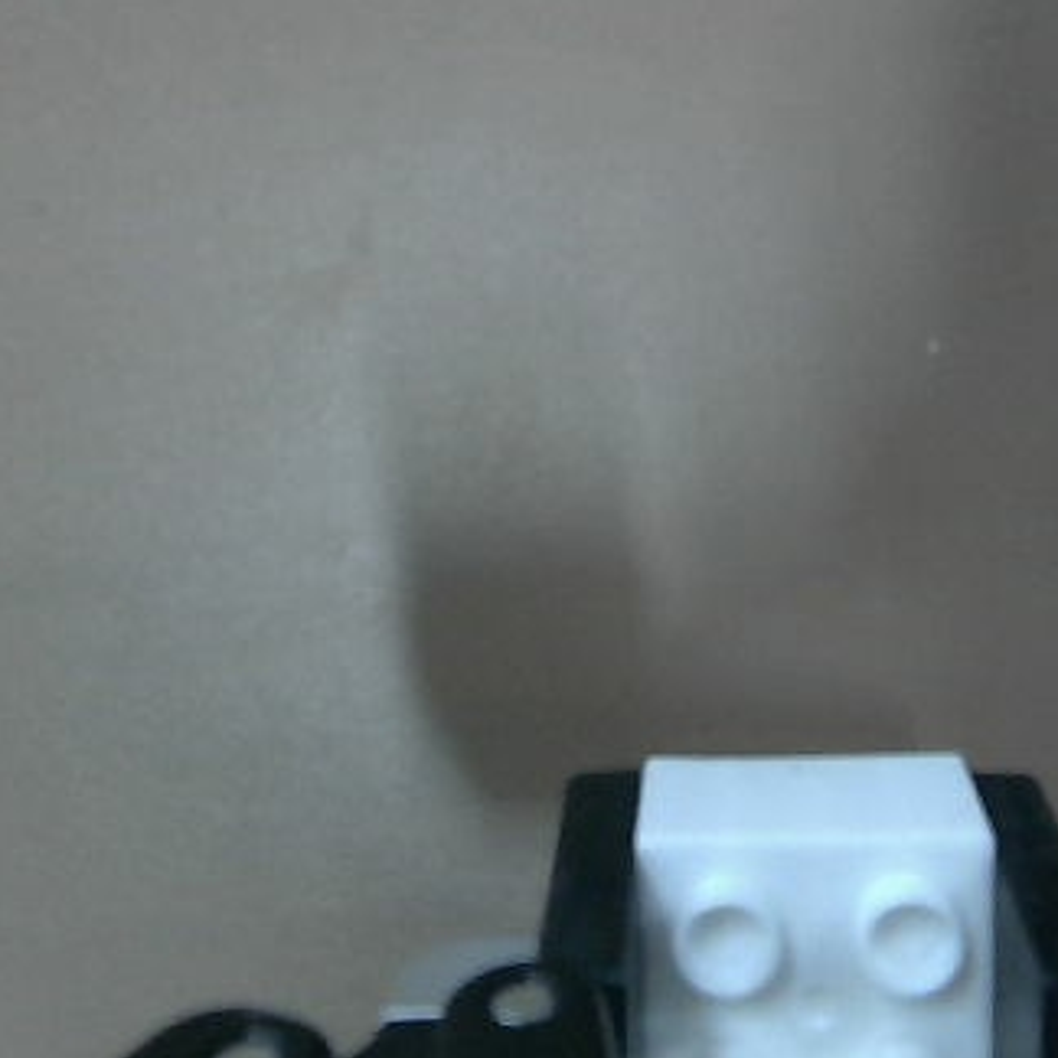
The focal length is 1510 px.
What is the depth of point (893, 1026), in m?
0.131
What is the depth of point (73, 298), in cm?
16.5
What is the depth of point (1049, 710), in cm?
16.4
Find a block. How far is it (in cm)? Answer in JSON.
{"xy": [811, 889], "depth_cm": 13.1}
